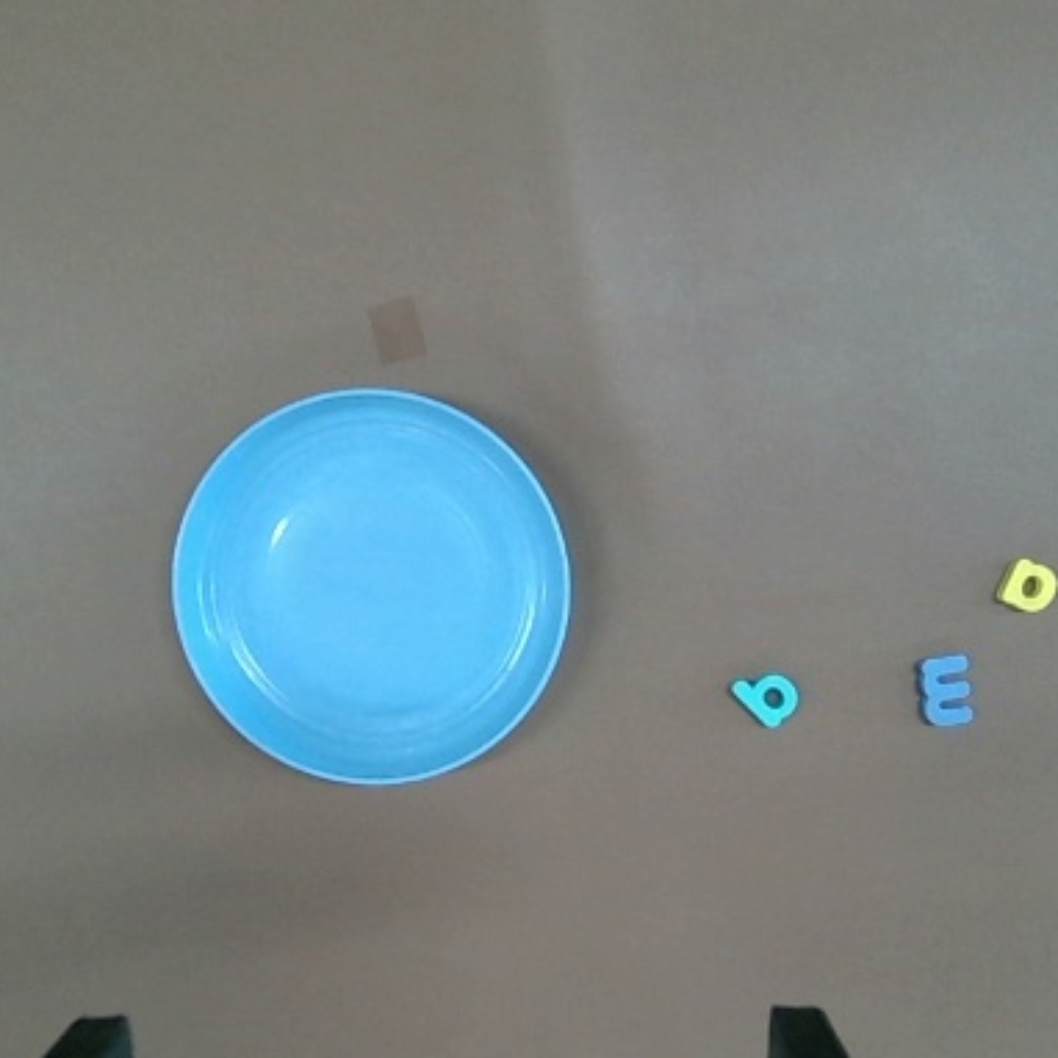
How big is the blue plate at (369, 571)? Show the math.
True span ≈ 19.8 cm
Edge pixels: (230, 445), (512, 727)
Span in pixels = √((512 - 230)² + (727 - 445)²) = 399 px
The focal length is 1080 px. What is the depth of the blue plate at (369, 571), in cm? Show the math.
Distance = focal length × true span / span in pixels = 1080 × 19.8 / 399 = 53.6 cm
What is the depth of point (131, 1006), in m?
0.590
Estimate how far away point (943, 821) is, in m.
0.572
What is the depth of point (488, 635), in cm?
55.5
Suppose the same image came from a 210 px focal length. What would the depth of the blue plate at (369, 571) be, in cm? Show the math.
Distance = focal length × true span / span in pixels = 210 × 19.8 / 399 = 10.4 cm
